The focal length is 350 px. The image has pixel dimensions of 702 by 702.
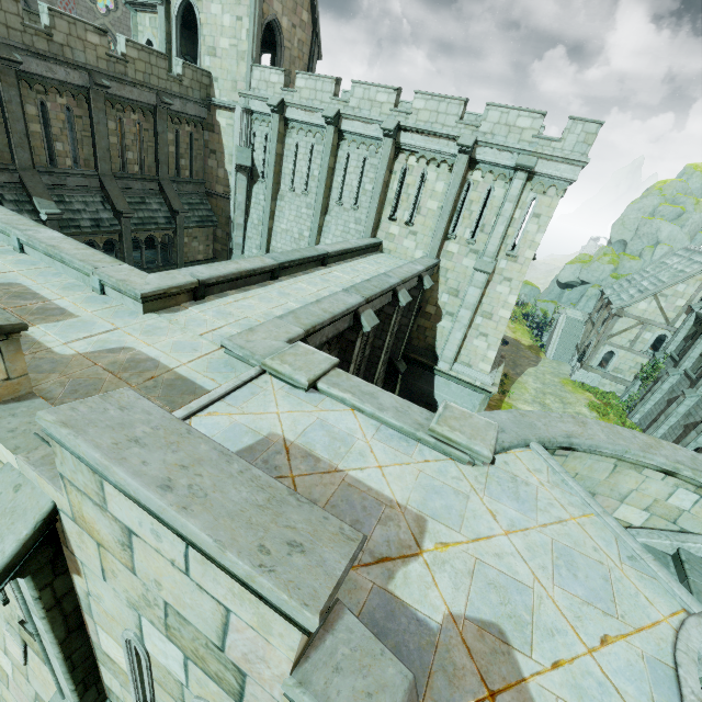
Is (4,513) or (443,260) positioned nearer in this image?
(4,513)

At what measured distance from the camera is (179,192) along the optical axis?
21062mm

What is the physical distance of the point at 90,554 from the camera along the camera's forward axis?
316 centimetres

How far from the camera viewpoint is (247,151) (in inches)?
801

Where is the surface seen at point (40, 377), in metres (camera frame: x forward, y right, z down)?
(5.46, -4.84, 0.42)

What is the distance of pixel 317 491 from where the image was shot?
4.32 metres

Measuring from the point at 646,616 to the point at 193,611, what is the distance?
4.66 meters

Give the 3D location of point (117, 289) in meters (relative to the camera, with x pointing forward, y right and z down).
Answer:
(7.84, -5.21, -1.38)

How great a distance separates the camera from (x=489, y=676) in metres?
3.05

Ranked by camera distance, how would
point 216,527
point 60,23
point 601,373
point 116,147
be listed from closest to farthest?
point 216,527, point 60,23, point 116,147, point 601,373

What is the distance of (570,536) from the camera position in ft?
15.0

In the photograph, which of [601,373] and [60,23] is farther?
[601,373]

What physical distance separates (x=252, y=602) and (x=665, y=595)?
4929 millimetres

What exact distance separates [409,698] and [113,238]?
21.4 metres

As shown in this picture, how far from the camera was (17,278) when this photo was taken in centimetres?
802

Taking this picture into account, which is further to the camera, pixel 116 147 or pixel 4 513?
pixel 116 147

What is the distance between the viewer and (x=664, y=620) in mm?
3842

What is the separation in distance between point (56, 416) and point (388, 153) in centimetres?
1766

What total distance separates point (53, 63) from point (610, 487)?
76.3 ft

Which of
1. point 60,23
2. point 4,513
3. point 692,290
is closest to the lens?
point 4,513

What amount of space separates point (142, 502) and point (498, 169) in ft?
58.0

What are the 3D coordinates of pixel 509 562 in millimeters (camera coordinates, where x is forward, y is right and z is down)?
(4051, 1829, 2437)

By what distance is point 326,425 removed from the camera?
17.8 feet
